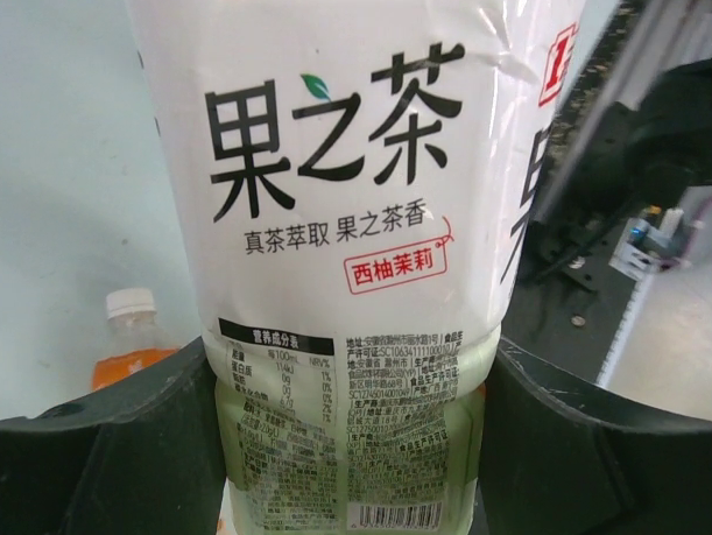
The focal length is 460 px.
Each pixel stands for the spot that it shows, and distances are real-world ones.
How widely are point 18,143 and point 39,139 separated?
15 mm

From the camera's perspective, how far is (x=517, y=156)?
2.85 inches

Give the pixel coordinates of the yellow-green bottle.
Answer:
(357, 164)

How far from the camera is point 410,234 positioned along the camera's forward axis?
75 mm

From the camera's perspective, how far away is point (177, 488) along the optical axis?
3.58 inches

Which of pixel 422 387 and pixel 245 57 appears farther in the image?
pixel 422 387

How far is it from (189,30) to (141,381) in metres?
0.07

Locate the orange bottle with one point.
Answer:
(129, 351)

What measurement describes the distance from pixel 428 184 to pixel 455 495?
7.5 cm

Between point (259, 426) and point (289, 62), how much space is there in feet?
0.24

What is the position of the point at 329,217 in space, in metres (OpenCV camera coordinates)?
(-0.004, -0.008, 0.074)

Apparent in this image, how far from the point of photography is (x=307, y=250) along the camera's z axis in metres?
0.08

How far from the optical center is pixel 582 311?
408 millimetres

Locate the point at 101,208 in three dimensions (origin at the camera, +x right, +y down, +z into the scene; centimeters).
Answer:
(-20.0, -4.7, 35.9)

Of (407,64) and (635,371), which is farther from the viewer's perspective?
(635,371)

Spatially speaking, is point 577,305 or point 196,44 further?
point 577,305

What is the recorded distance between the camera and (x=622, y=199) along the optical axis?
1.290ft

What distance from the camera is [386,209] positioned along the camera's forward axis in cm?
7.3

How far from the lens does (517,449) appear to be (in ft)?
0.32
